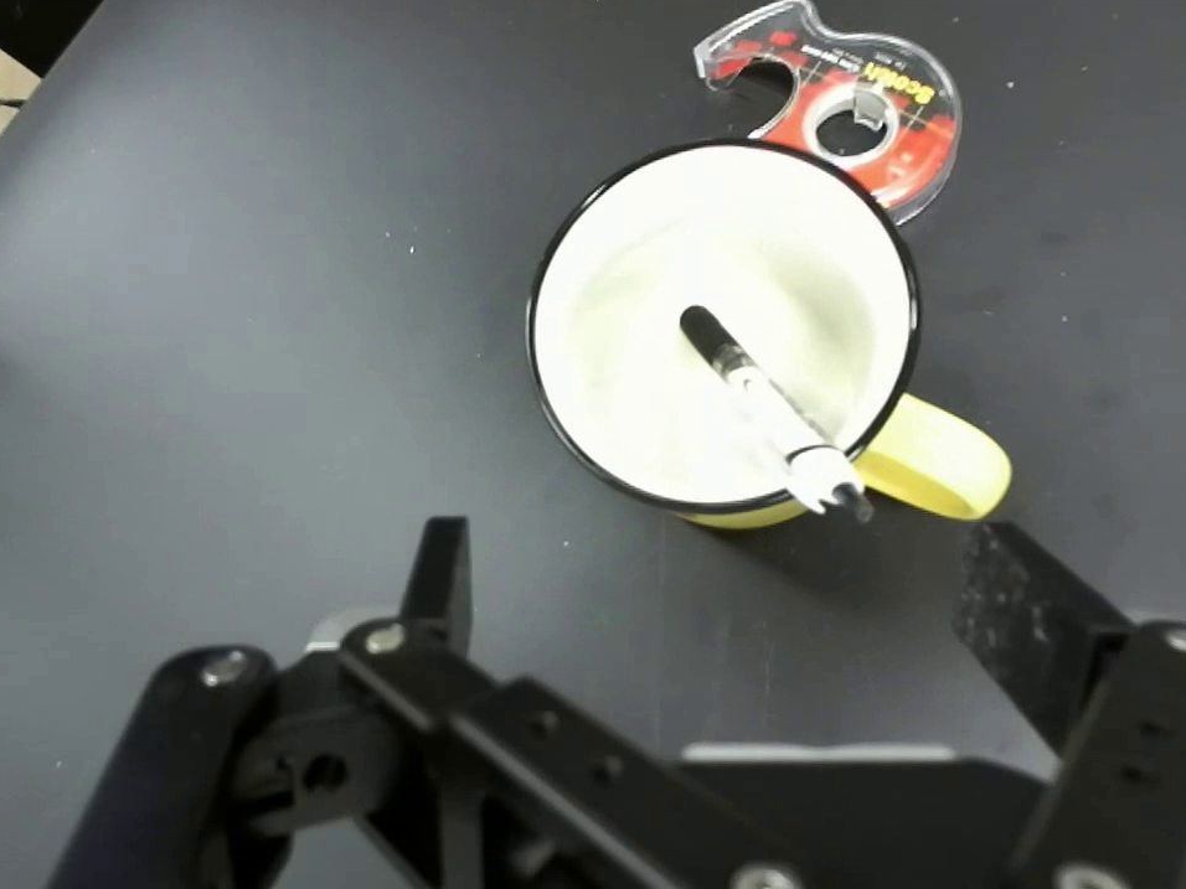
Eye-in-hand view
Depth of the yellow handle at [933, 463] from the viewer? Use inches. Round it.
The camera is 8 inches from the yellow handle at [933, 463].

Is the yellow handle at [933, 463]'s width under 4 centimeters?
Yes.

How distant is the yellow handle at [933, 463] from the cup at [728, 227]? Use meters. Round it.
roughly 0.08 meters

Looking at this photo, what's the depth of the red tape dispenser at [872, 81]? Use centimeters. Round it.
It's about 30 centimeters away.

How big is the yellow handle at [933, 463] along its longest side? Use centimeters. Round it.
I'd guess 4 centimeters.

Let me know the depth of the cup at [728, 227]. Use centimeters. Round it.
It's roughly 23 centimeters from the lens.

